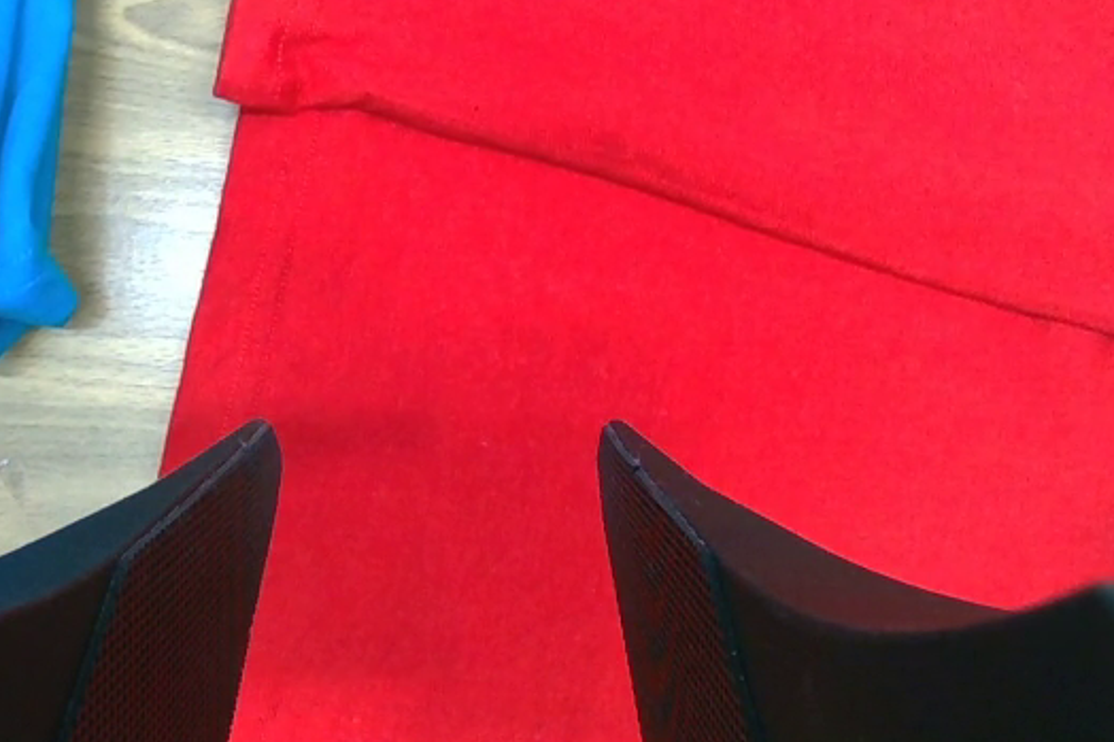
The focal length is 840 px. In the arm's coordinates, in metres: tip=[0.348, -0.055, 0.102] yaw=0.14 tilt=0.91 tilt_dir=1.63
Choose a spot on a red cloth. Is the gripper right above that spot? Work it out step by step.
Red cloth: at (668, 124)
Spot straight below the gripper: (419, 410)
Offset right in the picture: about 0.070 m
Offset up in the picture: about 0.080 m
Picture right, in the arm's axes = (cos(yaw), sin(yaw)) = (cos(0.14), sin(0.14)) = (0.990, 0.140)
Picture up, in the arm's axes = (-sin(yaw), cos(yaw)) = (-0.140, 0.990)
Move = offset right * picture right + offset up * picture up = 0.070 * (0.990, 0.140) + 0.080 * (-0.140, 0.990) = (0.058, 0.089) m
New position = tip + move = (0.348, -0.055) + (0.058, 0.089) = (0.406, 0.034) m
Length of the move = sqrt(0.058^2 + 0.089^2) = 0.106 m
Lined up (within 0.02 m)? 0.106 >= 0.02, so no
